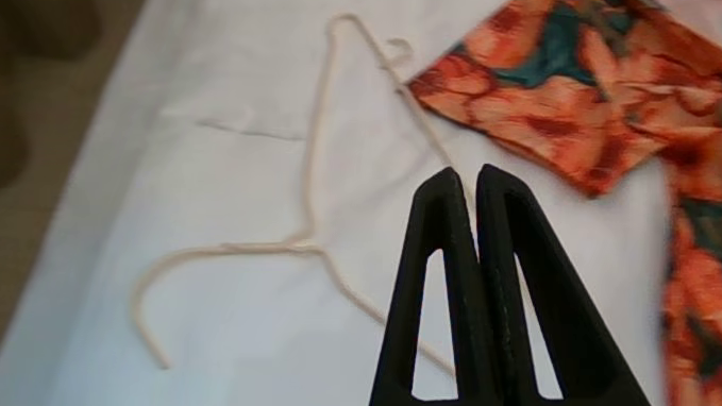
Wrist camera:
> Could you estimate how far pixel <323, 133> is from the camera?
48.1 centimetres
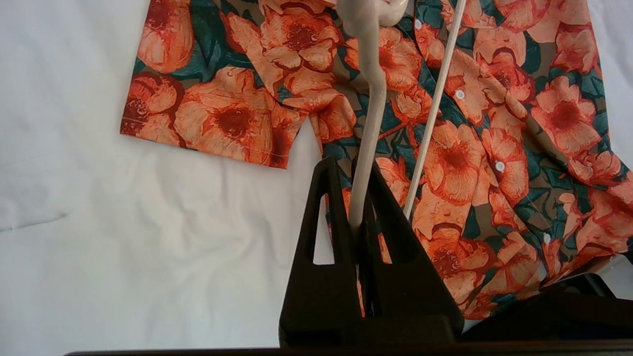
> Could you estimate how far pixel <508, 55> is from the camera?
40.2 centimetres
